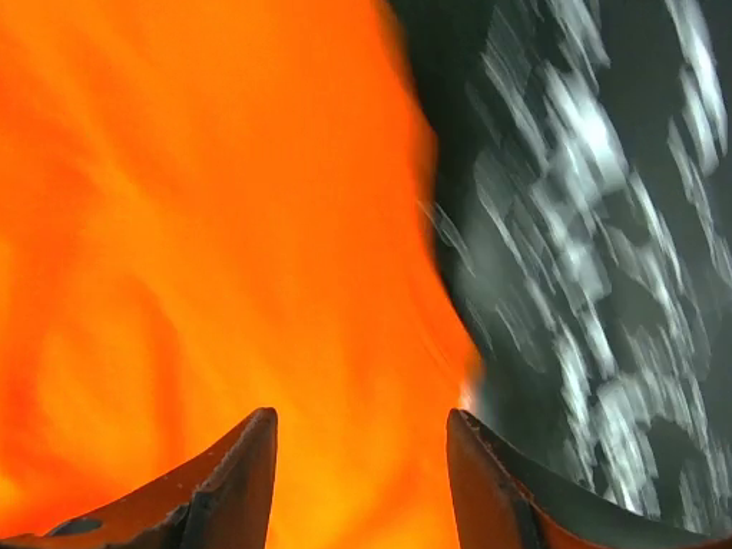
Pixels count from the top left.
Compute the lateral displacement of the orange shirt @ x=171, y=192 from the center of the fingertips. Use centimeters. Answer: 9.0 centimeters to the left
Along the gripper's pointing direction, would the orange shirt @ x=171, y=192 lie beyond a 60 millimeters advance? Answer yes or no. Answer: yes
